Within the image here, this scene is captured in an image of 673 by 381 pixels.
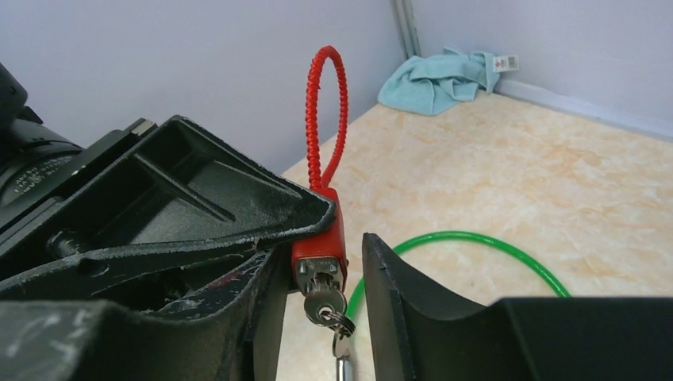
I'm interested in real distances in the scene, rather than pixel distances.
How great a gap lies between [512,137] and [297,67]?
1.498 ft

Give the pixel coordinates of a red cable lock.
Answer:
[321,237]

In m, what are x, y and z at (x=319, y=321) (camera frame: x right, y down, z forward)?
(-0.006, 0.045, 0.120)

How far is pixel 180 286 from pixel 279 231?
0.064 metres

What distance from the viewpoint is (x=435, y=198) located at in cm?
58.4

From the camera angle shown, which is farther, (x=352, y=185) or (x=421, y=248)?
(x=352, y=185)

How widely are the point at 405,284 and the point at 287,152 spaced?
755 mm

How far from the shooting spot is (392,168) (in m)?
0.671

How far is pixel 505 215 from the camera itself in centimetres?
51.5

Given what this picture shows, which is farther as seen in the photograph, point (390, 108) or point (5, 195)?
point (390, 108)

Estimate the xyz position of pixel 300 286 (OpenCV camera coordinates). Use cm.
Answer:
(-1.3, 3.4, 12.5)

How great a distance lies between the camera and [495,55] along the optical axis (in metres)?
0.705

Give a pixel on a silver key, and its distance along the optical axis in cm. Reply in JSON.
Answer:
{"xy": [324, 302], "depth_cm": 11.9}

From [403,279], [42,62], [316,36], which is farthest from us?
[316,36]

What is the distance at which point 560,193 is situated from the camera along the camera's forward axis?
50.7 centimetres

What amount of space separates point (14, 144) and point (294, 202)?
14.8 centimetres

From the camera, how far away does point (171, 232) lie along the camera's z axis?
0.123 m

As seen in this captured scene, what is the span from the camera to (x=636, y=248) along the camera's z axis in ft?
1.378

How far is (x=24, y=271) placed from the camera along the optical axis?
11.2 cm
